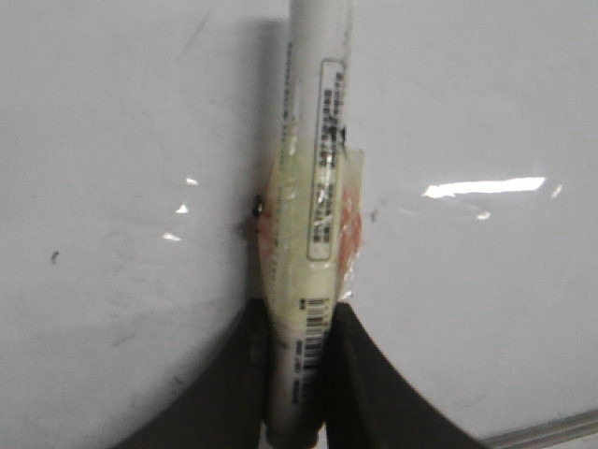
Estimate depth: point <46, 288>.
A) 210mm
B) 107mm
B) 107mm

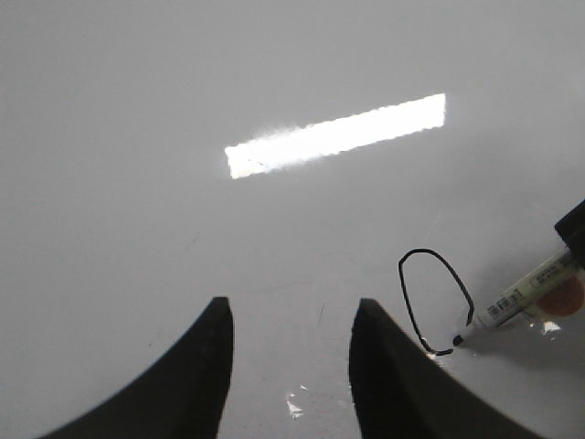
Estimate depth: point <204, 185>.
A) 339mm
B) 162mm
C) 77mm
A) 339mm

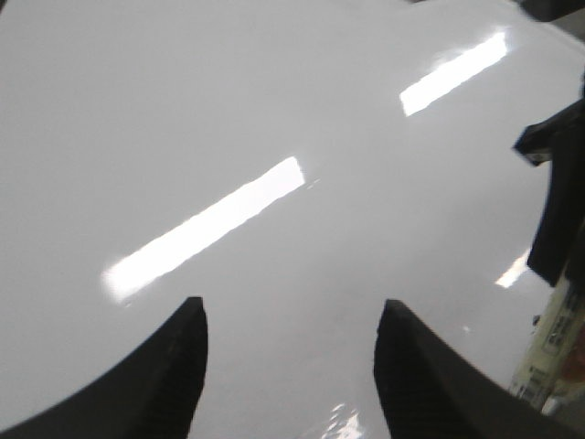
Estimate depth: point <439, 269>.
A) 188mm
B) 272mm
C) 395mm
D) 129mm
C) 395mm

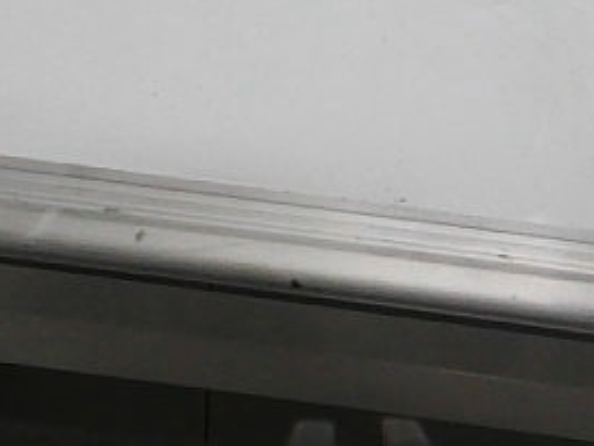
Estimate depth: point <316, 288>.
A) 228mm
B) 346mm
A) 228mm

